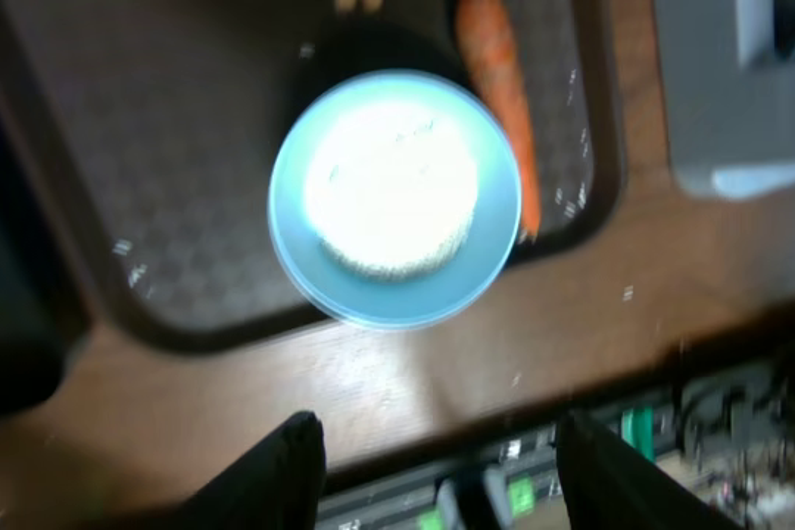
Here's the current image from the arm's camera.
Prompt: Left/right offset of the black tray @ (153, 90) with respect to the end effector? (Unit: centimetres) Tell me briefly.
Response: Just about 13.9 centimeters left.

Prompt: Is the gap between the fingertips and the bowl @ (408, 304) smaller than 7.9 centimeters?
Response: No

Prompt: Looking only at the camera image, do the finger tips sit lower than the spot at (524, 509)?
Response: No.

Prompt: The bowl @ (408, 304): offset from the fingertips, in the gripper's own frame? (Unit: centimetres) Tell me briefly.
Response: Move 1.5 centimeters left, 5.9 centimeters down and 15.0 centimeters forward.

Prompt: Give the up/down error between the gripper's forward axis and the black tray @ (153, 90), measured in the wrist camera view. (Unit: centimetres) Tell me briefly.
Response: The black tray @ (153, 90) is 4.7 centimeters up.

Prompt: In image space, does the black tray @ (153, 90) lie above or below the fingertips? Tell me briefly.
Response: The black tray @ (153, 90) appears above the fingertips in the shot.

